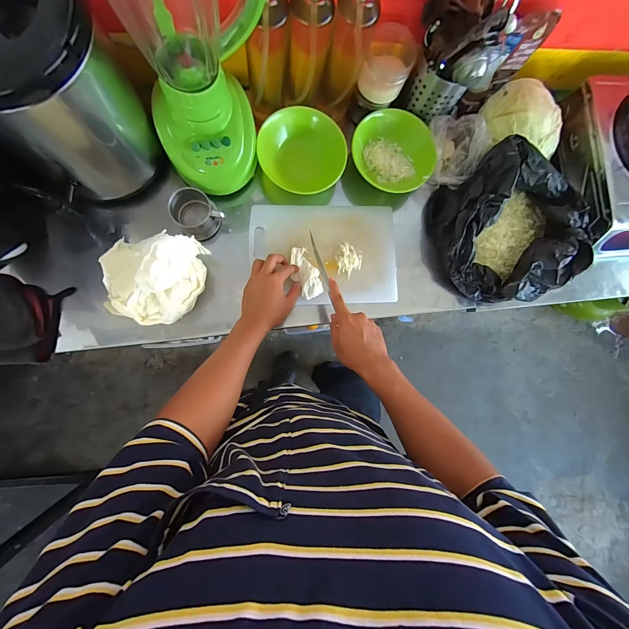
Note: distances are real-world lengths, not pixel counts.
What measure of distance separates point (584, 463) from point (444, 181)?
1.710m

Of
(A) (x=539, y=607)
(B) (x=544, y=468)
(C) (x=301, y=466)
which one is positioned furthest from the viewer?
(B) (x=544, y=468)

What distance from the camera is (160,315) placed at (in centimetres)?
50.8

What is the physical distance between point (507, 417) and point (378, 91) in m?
1.528

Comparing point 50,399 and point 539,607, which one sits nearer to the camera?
point 539,607

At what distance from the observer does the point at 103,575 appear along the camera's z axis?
0.689 ft

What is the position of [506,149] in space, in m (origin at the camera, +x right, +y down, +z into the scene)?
(0.351, -0.303, 0.539)

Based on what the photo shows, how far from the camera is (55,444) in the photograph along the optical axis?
4.040 feet

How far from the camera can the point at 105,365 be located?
4.159 feet

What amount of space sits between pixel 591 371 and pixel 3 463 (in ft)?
8.983

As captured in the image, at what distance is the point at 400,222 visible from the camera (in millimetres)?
642

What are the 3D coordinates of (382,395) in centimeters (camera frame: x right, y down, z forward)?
(10.2, 12.2, 44.3)

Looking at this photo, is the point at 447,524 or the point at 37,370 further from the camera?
the point at 37,370

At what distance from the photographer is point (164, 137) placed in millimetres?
516

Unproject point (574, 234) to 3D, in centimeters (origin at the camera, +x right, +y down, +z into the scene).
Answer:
(50.2, -15.4, 56.6)

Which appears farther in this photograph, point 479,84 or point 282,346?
point 282,346

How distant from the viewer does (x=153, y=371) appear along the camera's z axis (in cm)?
130.5

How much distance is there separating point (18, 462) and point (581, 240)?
2034 millimetres

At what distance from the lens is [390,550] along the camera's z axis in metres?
0.204

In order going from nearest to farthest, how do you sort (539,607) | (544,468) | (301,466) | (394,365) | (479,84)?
1. (539,607)
2. (301,466)
3. (394,365)
4. (479,84)
5. (544,468)

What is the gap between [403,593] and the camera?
0.181 metres

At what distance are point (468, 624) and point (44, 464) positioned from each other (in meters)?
1.679

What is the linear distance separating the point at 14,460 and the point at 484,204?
1912 millimetres
